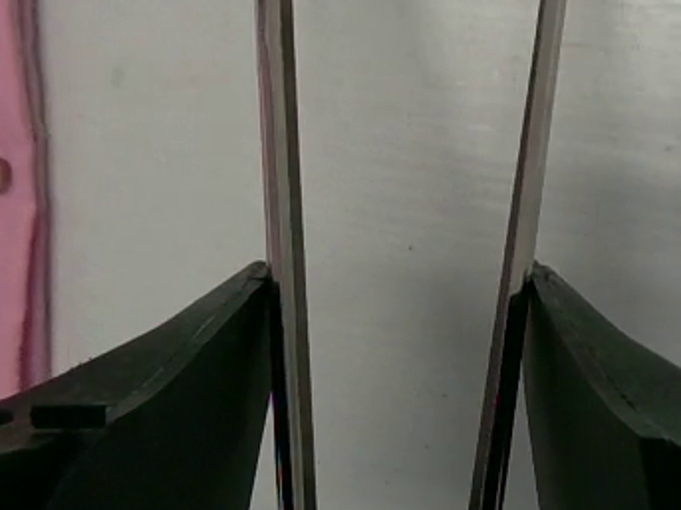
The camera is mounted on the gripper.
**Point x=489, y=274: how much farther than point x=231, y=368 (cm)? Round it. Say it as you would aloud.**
ten centimetres

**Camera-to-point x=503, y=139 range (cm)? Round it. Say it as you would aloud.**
twenty-one centimetres

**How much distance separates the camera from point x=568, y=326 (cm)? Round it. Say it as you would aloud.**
eleven centimetres

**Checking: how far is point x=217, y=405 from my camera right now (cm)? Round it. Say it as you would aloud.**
eleven centimetres

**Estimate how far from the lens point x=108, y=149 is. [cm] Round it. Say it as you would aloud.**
twenty-five centimetres

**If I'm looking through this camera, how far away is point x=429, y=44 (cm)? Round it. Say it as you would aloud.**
twenty-one centimetres

